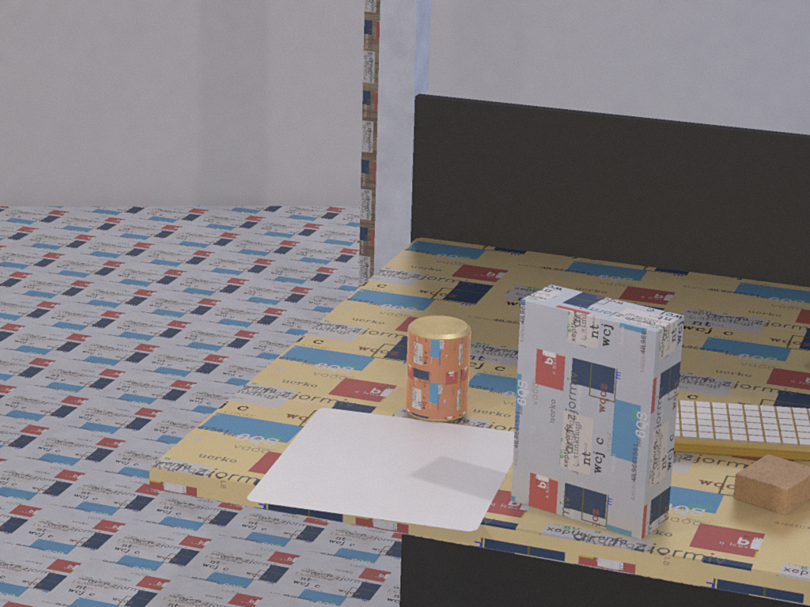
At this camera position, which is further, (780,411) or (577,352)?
(780,411)

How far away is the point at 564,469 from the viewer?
2.071m

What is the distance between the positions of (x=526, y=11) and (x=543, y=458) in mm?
3749

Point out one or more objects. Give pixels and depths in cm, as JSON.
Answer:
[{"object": "box", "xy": [596, 409], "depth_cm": 202.9}]

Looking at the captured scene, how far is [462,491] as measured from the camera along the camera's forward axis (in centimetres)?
214.1

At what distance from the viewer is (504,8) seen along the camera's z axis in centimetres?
568.0

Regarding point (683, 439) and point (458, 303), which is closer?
point (683, 439)

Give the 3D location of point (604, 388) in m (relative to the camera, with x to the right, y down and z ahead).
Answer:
(0.204, 0.087, 2.016)

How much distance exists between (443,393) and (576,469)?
0.938ft

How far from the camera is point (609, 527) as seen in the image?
2.058m

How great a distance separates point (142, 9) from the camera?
5.580m

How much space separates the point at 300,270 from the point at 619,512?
325.3 cm

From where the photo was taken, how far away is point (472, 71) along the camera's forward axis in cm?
573.3

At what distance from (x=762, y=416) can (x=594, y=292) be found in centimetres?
51.3

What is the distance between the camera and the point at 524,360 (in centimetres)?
206.4

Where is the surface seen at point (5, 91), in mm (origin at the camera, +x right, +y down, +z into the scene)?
(-1136, -605, 5619)

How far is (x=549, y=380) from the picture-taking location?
80.82 inches

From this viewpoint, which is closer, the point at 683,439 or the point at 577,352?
the point at 577,352
